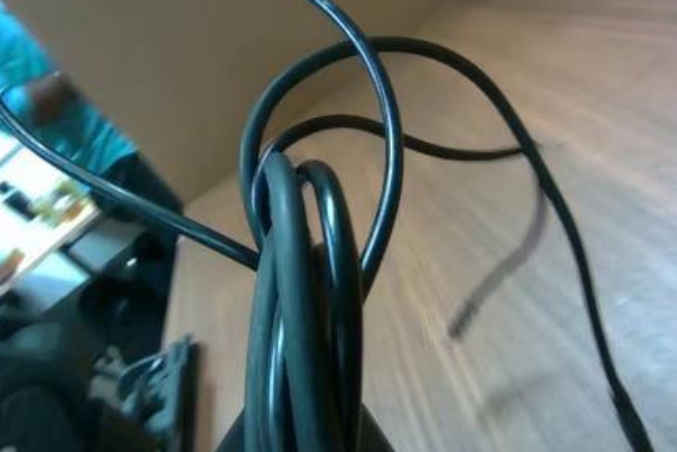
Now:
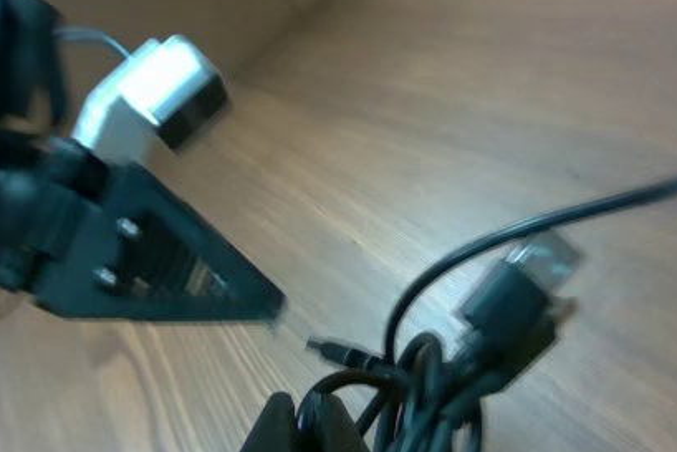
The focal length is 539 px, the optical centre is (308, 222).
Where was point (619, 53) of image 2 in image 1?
out of view
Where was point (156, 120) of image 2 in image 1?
moved
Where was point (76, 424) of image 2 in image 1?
[238, 304]
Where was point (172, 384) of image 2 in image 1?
hidden
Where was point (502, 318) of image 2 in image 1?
moved
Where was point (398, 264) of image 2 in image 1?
[616, 163]
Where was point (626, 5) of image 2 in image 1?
out of view
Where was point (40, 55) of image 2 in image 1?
moved
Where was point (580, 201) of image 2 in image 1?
out of view
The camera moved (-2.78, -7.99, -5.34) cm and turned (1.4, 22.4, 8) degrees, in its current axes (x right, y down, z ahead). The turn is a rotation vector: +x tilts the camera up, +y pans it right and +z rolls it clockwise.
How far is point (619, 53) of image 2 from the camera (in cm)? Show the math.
In image 1: out of view, so can't triangulate
Depth by eye: about 46.7 cm
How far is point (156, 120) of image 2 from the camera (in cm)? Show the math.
In image 1: it moved, so can't triangulate
Depth by eye: about 25.1 cm
